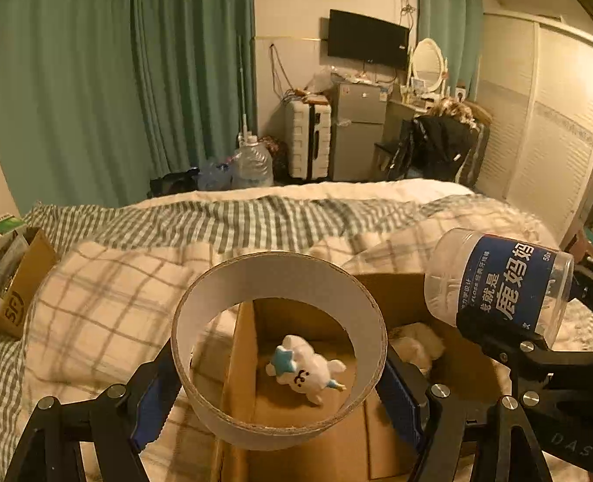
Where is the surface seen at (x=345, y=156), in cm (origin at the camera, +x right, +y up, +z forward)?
(37.3, 64.1, 194.6)

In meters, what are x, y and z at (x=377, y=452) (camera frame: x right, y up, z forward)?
(0.085, -0.203, 0.194)

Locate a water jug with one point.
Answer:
(251, 166)

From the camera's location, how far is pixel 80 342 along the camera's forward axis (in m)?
0.194

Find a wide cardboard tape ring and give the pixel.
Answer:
[209,298]

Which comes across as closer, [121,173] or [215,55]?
[121,173]

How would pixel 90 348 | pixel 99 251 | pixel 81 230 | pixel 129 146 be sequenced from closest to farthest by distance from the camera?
pixel 90 348, pixel 99 251, pixel 81 230, pixel 129 146

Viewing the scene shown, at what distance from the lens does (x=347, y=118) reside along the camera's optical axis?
1780mm

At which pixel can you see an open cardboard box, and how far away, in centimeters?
(310, 460), 18.7 centimeters

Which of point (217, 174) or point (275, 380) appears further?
point (217, 174)

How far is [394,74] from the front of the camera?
1920 millimetres

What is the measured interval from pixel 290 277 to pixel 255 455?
190 mm

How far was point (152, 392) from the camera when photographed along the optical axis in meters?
0.068

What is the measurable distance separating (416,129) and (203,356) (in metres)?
1.429

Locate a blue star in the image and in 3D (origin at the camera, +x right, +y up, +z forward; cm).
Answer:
[284,359], at (-1.1, -11.3, 23.8)

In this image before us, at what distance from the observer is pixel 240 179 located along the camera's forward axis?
164.4cm

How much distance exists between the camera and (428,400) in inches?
2.62

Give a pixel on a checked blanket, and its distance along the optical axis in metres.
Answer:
(121, 298), 0.255 metres

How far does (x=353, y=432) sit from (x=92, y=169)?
1.451m

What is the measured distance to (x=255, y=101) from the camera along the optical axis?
1.953 m

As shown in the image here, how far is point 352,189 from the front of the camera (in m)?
0.708

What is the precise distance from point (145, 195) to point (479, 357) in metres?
2.148
